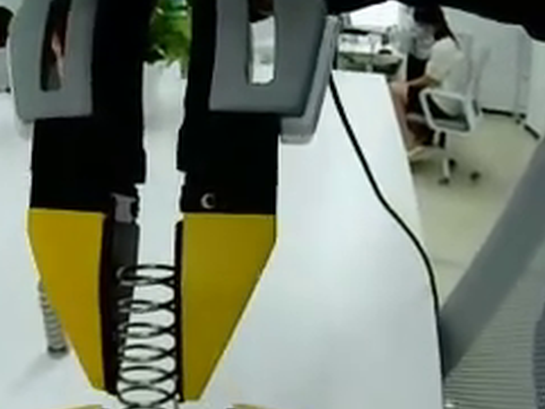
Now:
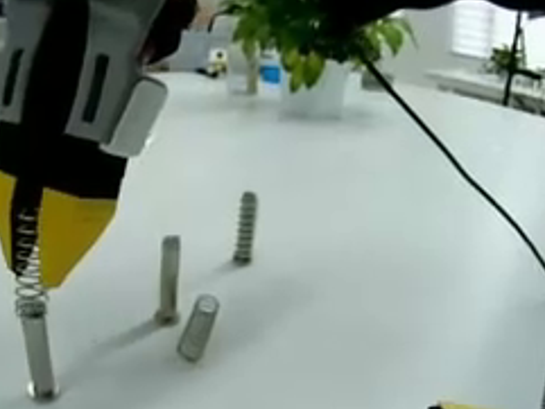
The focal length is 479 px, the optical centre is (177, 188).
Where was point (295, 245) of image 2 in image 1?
hidden
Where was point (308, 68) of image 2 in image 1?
hidden
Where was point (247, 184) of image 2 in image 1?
hidden
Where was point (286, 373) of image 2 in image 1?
out of view
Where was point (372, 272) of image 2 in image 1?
hidden
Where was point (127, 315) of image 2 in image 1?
out of view
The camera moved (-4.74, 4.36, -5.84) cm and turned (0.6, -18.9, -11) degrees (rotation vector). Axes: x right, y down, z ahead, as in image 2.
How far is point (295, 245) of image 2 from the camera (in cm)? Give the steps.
In image 1: hidden, so can't triangulate
Depth by eye ≈ 41.4 cm
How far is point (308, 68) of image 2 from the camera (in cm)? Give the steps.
In image 1: hidden, so can't triangulate
Depth by eye ≈ 89.8 cm
